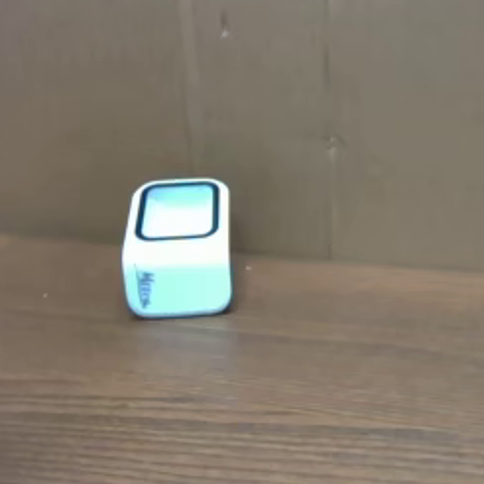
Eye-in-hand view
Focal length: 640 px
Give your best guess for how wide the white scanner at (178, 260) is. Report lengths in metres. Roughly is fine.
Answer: About 0.09 m
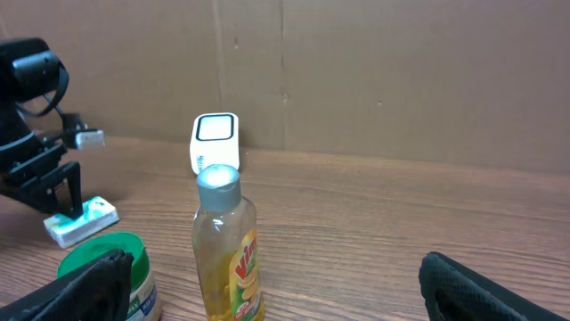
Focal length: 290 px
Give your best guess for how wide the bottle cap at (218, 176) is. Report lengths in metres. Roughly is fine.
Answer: About 0.03 m
